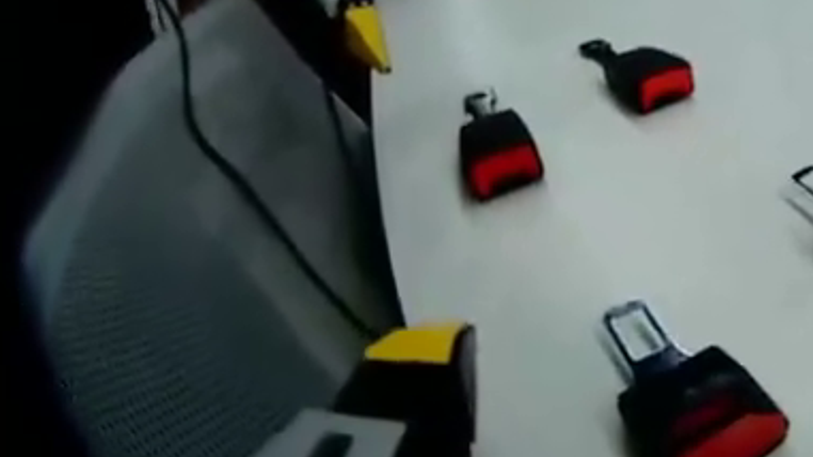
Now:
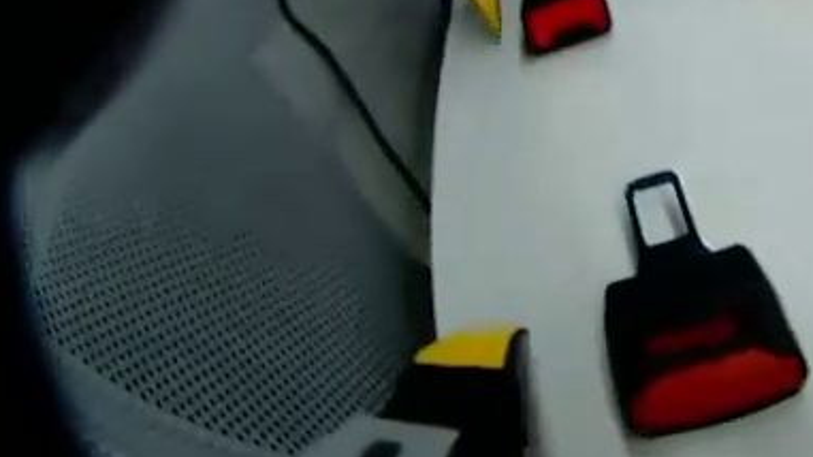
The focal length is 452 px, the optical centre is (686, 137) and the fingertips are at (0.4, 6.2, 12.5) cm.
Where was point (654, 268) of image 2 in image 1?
[646, 376]
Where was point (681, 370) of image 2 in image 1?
[700, 442]
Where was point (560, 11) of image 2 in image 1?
[498, 163]
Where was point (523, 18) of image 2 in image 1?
[464, 167]
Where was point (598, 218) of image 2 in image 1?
[584, 346]
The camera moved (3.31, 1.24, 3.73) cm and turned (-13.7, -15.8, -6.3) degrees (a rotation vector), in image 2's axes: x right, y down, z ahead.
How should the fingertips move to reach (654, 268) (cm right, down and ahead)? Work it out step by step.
Same point in image 1: (646, 376)
Lens distortion: noticeable, but triangulation still works here
Corrected for the turn = (646, 376) rotated by (13.7, 15.8, 6.3) degrees = (752, 253)
Disparity in x = 752 − 654 = 98 px
Pixels from centre = 752 − 686 = 66 px
Depth = (focal length × move right − pixels from centre × move ahead) ÷ disparity = (452 × 3.31 − 66 × 3.73) ÷ 98 = (1496.12 − 246.18) ÷ 98 = 1249.94 ÷ 98 = 12.8 cm
Right of the camera = (x − centre x) × depth ÷ focal length = (654 − 686) × 12.8 ÷ 452 = -0.9 cm
Down from the camera = (y − centre y) × depth ÷ focal length = (268 − 137) × 12.8 ÷ 452 = 3.7 cm
From the fingertips = (right, down, depth) − fingertips = (-0.9, 3.7, 12.8) − (0.4, 6.2, 12.5) = (-1.3, -2.5, 0.3) cm
Would the fingertips close on that exact spot? no
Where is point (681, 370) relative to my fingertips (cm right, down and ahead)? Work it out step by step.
Same point in image 1: (700, 442)
Lens distortion: noticeable, but triangulation still works here
Corrected for the turn = (700, 442) rotated by (13.7, 15.8, 6.3) degrees = (794, 318)
Disparity in x = 794 − 681 = 113 px
Pixels from centre = 794 − 686 = 108 px
Depth = (focal length × move right − pixels from centre × move ahead) ÷ disparity = (452 × 3.31 − 108 × 3.73) ÷ 113 = (1496.12 − 402.84) ÷ 113 = 1093.28 ÷ 113 = 9.7 cm
Right of the camera ≈ -0.1 cm
Down from the camera ≈ 5.5 cm
From the fingertips = (right, down, depth) − fingertips = (-0.1, 5.5, 9.7) − (0.4, 6.2, 12.5) = (-0.5, -0.7, -2.8) cm
Would the fingertips close on that exact spot? maybe
